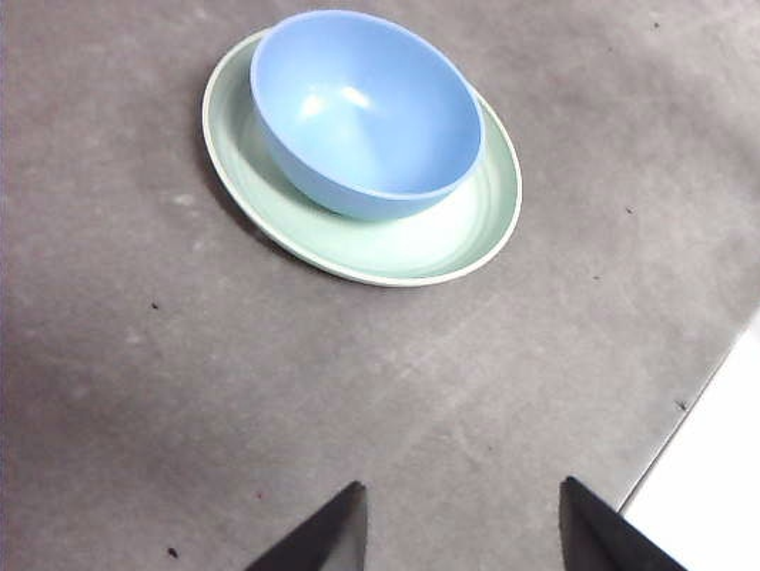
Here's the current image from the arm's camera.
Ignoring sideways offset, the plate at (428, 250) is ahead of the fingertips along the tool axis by 30.0 centimetres.
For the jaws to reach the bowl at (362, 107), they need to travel 7.0 centimetres left, 6.7 centimetres up and 35.5 centimetres forward.
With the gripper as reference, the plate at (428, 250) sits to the left.
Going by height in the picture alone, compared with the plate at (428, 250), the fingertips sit lower.
